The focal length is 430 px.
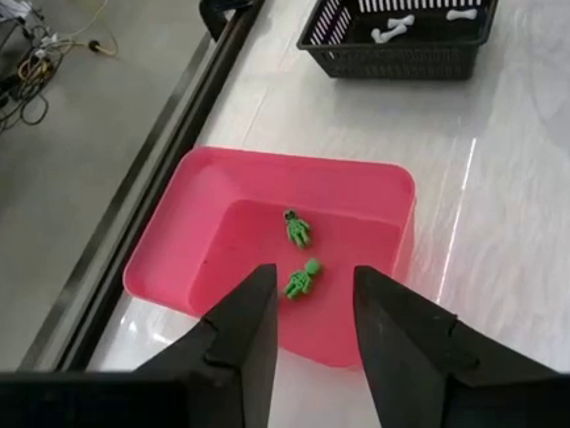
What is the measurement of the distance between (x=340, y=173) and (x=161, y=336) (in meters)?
0.198

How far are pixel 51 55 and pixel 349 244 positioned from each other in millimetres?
2925

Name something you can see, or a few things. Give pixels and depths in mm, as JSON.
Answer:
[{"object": "pink bin", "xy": [194, 253], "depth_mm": 358}]

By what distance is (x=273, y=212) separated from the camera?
362 millimetres

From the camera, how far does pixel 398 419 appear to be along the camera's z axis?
0.078 m

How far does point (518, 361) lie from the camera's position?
6.2 cm

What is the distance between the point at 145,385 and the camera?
0.113 feet

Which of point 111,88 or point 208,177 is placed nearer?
point 208,177

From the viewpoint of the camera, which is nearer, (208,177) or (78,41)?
(208,177)

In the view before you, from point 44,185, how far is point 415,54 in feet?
6.850

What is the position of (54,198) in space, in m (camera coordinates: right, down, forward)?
(-1.056, -0.073, 1.924)

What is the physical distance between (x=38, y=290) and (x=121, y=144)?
0.712 metres

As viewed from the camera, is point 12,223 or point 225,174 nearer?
point 225,174

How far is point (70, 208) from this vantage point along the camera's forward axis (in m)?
1.843

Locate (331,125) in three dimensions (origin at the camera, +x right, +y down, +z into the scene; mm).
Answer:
(42, -80, 388)

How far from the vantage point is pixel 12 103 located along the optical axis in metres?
2.508

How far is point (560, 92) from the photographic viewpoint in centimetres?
31.9

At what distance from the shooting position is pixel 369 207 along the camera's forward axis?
31.4 centimetres
